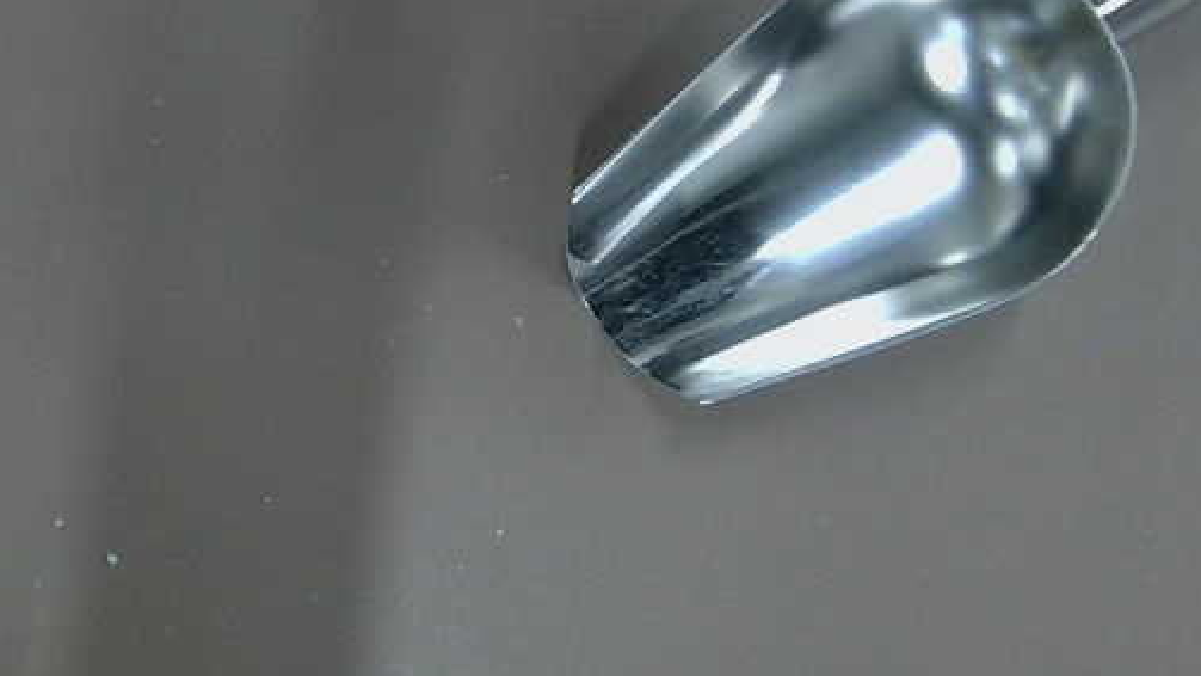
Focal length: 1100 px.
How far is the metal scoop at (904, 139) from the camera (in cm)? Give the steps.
Real span ≈ 14.5 cm
Edges: (570, 254), (1123, 65)
Span in the image = √((1123 - 570)² + (254 - 65)²) = 584 px
Depth = focal length · real span / span in the image = 1100 · 14.5 / 584 = 27.3 cm
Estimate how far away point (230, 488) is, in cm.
33.1
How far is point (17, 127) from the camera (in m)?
0.331
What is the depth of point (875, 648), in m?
0.322
